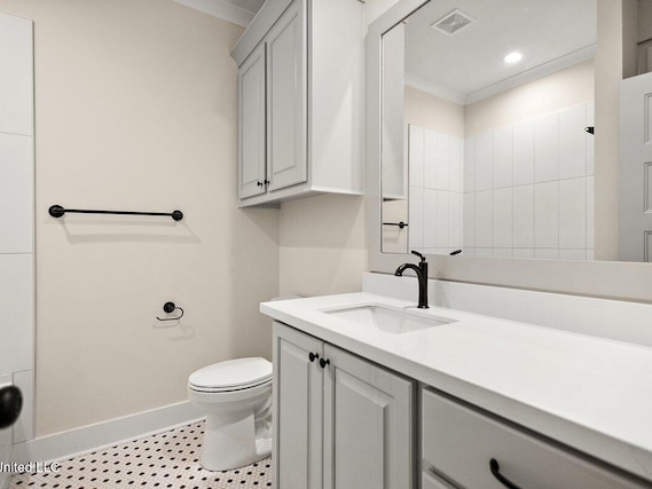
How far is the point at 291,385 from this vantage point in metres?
1.23

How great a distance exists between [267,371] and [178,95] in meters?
1.72

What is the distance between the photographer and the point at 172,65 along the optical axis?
215 cm

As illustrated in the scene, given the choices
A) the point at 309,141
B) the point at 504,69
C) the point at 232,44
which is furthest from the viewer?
the point at 232,44

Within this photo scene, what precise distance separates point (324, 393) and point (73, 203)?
169 cm

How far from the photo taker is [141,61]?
206 centimetres

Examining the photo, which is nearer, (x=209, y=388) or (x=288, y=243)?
(x=209, y=388)

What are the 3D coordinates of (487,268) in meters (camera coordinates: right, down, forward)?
(0.58, 0.09, 1.28)

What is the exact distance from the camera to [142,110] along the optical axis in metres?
2.06

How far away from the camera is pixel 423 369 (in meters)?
0.74

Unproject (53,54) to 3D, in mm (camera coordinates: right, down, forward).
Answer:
(-1402, -978, 1815)

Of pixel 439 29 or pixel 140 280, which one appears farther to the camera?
pixel 140 280

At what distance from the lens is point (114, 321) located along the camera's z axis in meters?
1.98

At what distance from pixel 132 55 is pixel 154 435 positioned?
7.23 ft

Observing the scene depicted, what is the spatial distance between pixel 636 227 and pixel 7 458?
2585 mm

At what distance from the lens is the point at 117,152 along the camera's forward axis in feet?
6.52

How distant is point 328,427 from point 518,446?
23.3 inches

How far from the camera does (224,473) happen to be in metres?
1.69

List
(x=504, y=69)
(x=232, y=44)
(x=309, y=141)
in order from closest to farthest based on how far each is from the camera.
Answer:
(x=504, y=69)
(x=309, y=141)
(x=232, y=44)

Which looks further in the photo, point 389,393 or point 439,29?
point 439,29

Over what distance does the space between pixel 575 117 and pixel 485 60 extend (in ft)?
1.36

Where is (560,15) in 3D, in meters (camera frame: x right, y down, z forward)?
(0.73, -0.71, 1.09)

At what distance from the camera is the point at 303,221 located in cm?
226
